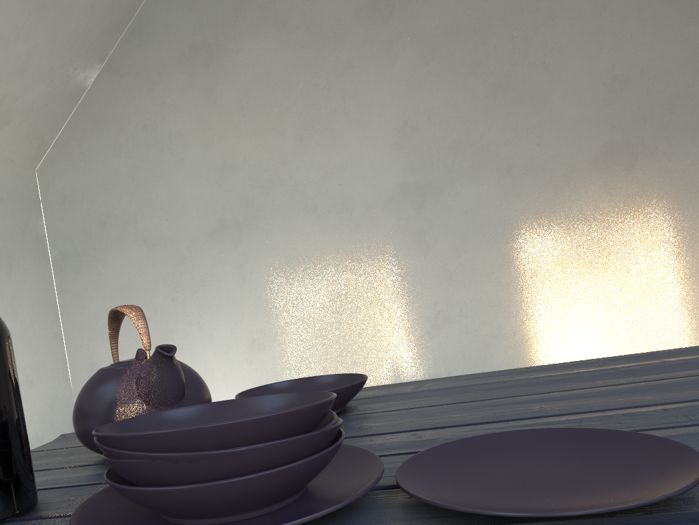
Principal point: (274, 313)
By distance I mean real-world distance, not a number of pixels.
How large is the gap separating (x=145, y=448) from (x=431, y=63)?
13.4 feet

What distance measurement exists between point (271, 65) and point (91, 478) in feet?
12.9

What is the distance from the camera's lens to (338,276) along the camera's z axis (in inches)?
164

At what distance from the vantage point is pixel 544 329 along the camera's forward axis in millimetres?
3882

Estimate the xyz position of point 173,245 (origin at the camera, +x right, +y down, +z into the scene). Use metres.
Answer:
(-0.75, -0.50, 4.42)

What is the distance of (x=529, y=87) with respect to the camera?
385cm

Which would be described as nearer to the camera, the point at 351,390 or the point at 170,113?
the point at 351,390

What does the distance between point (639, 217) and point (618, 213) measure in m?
0.13

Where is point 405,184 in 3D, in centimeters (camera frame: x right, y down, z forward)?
(89, -87, 404)

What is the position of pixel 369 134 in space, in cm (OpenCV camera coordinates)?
(65, -122, 408)

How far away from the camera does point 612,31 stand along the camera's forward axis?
3.73 metres

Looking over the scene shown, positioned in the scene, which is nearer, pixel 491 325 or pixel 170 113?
pixel 491 325

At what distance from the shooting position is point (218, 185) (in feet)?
14.2

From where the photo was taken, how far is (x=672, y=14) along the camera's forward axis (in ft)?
12.0

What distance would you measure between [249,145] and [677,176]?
108 inches

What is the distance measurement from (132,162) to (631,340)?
11.9 ft

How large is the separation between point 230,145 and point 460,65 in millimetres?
1647

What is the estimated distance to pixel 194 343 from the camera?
4411 millimetres

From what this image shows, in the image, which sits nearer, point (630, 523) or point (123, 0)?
point (630, 523)

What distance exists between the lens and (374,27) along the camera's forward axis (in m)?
4.05

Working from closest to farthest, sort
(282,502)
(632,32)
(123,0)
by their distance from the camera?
(282,502), (632,32), (123,0)

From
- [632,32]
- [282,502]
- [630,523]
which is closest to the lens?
[630,523]

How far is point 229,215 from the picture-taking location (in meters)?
4.32
